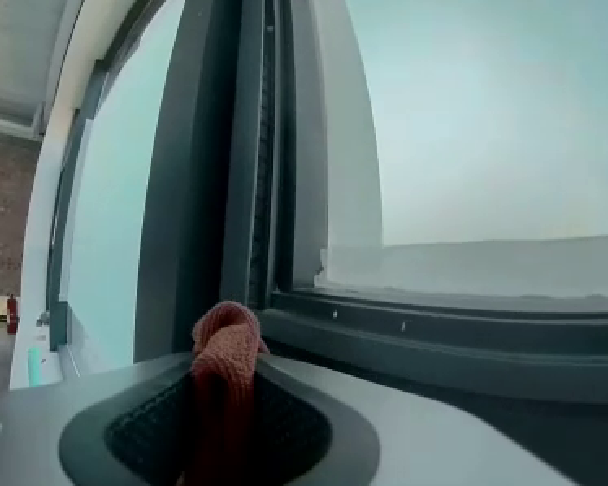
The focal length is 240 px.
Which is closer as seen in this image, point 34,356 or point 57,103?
point 34,356

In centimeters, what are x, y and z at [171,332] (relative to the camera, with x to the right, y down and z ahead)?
(-8.8, 6.4, 14.7)

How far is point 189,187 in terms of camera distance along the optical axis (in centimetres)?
15.7

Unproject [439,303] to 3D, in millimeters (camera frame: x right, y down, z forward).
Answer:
(82, 35, 147)

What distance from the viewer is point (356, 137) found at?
0.218m

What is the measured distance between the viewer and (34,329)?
1.123m

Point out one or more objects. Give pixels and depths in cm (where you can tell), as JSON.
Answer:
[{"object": "bottom rail", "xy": [519, 335]}, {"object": "cloth", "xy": [225, 371], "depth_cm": 7.7}]

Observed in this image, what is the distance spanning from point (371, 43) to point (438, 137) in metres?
0.123

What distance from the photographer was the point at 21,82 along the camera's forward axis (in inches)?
44.89

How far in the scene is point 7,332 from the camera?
1349 millimetres

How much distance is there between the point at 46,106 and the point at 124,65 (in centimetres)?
224.0

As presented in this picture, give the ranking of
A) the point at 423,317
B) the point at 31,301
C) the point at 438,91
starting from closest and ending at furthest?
the point at 423,317 → the point at 438,91 → the point at 31,301

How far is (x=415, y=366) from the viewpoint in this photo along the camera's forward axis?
4.00 inches

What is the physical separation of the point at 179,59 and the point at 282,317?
10.36 inches

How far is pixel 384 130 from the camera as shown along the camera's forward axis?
8.12 inches

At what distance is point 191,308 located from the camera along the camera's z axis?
0.156 metres

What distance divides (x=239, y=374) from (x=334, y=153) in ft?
0.669

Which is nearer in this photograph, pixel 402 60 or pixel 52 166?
pixel 402 60
